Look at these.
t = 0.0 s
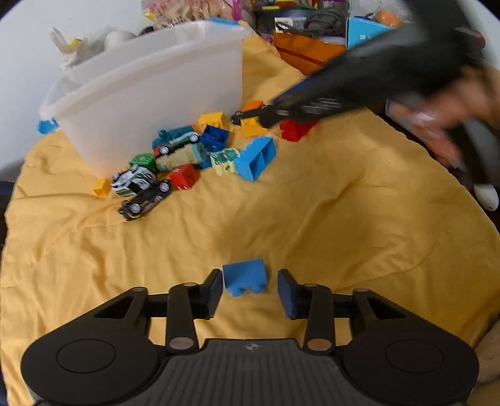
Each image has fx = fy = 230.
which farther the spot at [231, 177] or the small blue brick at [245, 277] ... the spot at [231, 177]
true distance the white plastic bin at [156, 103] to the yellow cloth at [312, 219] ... 8.6 inches
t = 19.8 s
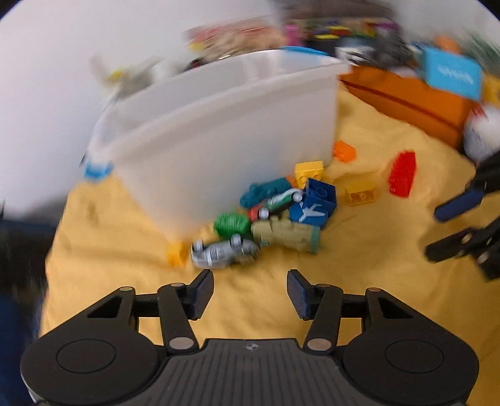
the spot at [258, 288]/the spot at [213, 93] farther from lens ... the spot at [213, 93]
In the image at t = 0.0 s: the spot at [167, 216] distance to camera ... 8.8 inches
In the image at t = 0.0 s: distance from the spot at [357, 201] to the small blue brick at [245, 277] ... 5.2 inches
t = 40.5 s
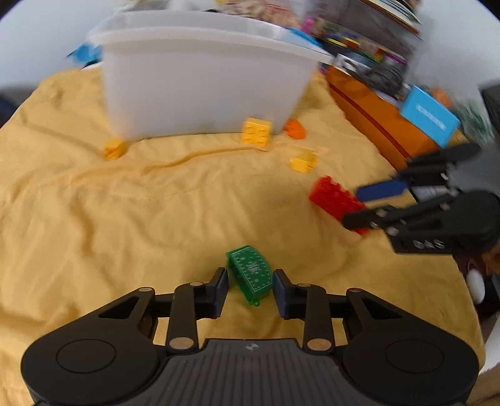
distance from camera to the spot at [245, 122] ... 10.2 inches
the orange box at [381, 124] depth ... 14.0 inches
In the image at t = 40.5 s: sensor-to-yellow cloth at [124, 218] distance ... 6.7 inches
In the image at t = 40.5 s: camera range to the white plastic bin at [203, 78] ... 7.9 inches
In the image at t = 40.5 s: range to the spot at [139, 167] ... 8.1 inches
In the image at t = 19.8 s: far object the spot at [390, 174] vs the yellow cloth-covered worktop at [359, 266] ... the spot at [390, 174]
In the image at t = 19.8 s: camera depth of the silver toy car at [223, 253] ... 7.8 inches
